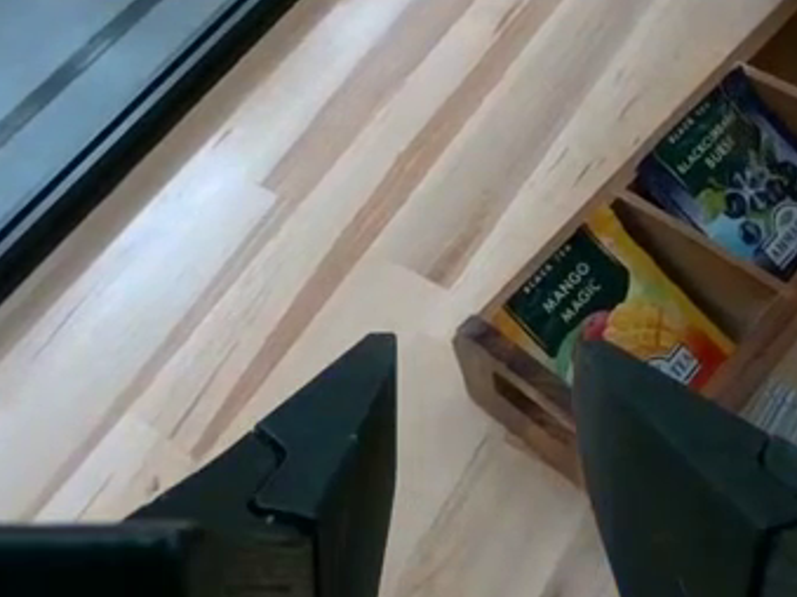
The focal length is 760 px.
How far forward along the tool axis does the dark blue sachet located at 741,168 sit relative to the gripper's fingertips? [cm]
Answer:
18.3 cm
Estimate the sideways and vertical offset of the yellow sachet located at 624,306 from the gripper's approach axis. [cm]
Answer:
5.6 cm to the right and 5.4 cm down
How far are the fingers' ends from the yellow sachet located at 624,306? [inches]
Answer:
6.4 in
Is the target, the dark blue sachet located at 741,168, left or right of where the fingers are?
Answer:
right
